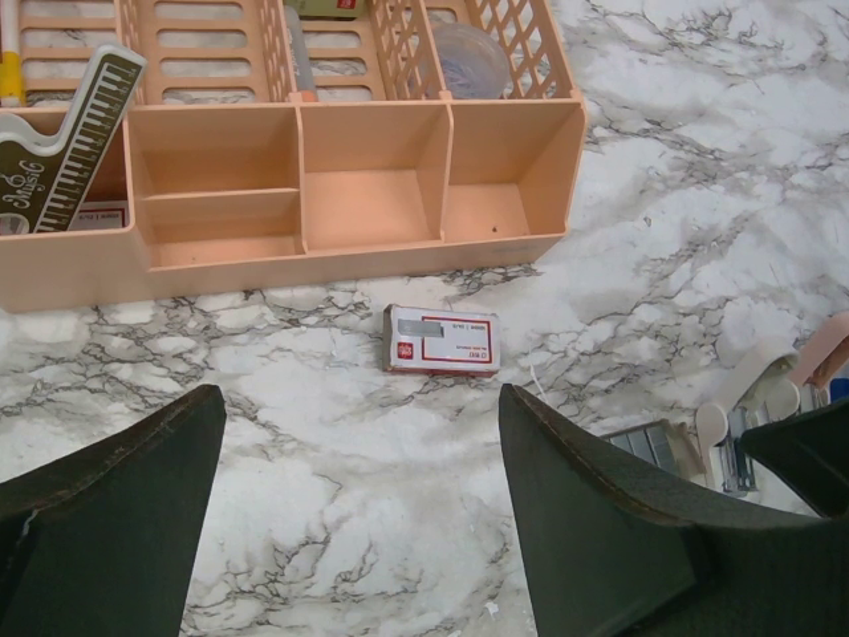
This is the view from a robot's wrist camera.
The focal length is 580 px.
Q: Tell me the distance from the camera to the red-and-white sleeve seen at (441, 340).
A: around 13.4 in
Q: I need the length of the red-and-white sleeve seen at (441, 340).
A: around 2.7 in
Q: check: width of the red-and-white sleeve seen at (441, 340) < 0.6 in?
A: no
